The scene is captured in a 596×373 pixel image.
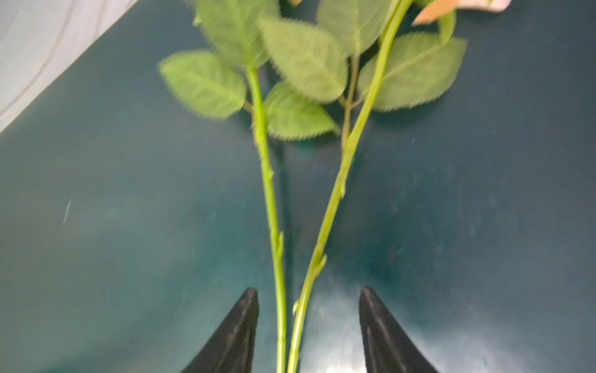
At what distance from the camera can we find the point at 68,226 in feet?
0.678

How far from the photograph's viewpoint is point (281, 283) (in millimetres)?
121

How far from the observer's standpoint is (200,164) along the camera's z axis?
6.13 inches

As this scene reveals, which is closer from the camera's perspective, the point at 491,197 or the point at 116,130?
the point at 491,197

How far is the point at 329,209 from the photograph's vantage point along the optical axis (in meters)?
0.110

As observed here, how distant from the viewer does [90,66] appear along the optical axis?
21.1cm

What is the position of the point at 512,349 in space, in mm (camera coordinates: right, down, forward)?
(91, 67, 90)

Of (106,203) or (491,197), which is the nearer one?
(491,197)

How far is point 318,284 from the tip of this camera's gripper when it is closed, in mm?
26

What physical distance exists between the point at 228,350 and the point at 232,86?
119 millimetres

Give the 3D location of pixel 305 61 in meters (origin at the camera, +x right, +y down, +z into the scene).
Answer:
(0.002, -0.055, 0.102)

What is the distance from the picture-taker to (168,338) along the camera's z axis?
0.511 ft

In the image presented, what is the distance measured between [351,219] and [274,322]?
76mm

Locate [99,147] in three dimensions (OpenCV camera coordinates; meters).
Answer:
(-0.192, -0.031, 0.197)

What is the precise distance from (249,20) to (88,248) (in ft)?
0.770

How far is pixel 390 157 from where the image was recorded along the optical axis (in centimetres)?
11.0

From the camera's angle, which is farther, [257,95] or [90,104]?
[90,104]

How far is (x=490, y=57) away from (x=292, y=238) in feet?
0.434

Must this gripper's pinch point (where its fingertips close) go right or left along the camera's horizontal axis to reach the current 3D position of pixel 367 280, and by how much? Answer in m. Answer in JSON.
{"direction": "right", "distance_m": 0.034}

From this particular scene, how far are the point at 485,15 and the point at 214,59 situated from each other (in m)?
0.143

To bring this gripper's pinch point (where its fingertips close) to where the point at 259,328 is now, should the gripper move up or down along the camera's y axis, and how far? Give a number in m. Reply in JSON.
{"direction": "down", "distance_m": 0.034}

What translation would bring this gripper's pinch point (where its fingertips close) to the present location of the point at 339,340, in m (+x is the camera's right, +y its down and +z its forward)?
(0.020, 0.029, 0.018)

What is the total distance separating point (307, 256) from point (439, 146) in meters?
0.089

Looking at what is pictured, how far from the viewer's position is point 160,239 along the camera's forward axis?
16.4 centimetres

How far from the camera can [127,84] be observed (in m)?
0.190
